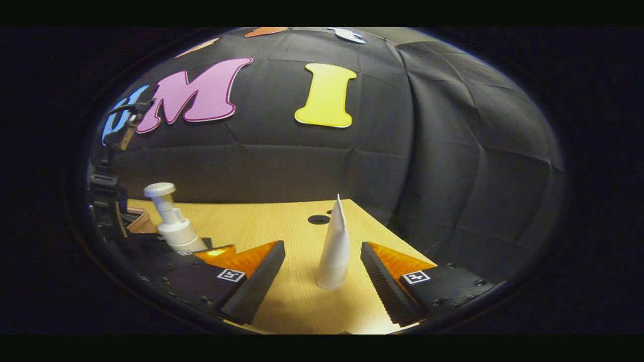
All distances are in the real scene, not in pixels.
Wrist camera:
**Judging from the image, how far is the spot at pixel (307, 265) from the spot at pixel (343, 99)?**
511mm.

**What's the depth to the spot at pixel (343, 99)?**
382mm.

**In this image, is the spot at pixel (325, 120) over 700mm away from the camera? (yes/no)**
No.

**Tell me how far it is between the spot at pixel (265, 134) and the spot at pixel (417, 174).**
622mm.

